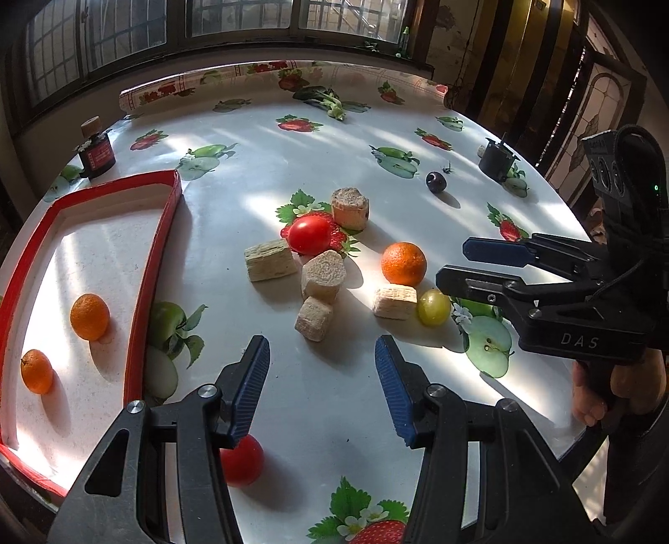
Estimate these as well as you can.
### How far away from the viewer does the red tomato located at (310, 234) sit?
19.6 cm

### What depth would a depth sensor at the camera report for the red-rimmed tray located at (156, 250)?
17.0 cm

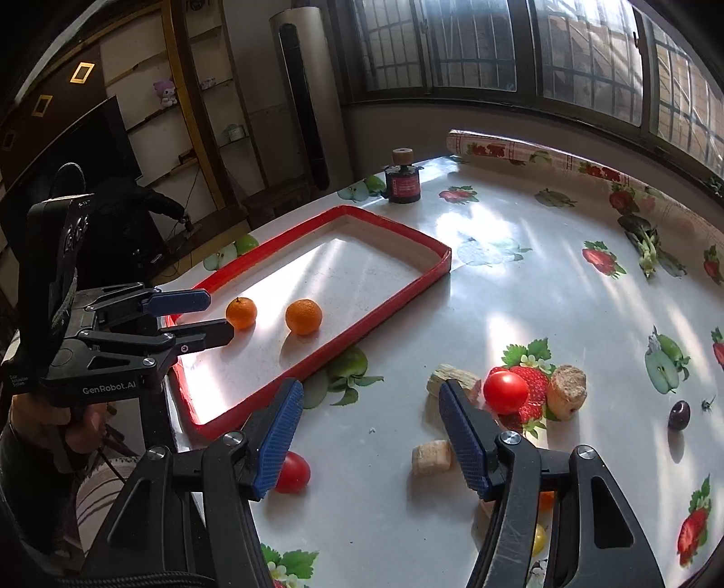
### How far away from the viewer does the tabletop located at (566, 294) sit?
25.4 cm

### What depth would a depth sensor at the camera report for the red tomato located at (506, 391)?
17.4 cm

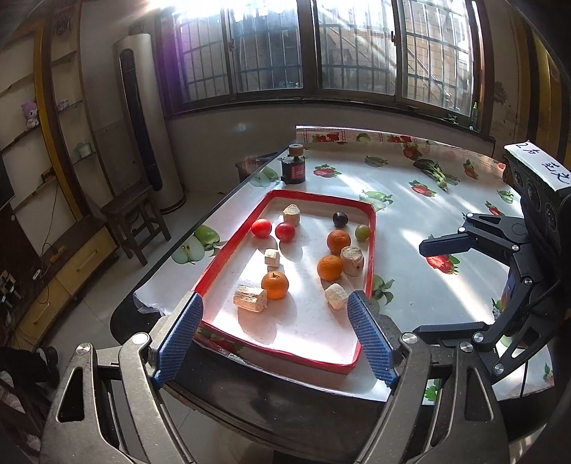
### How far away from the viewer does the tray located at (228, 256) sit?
32.3 cm

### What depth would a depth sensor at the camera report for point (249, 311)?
26.2 cm

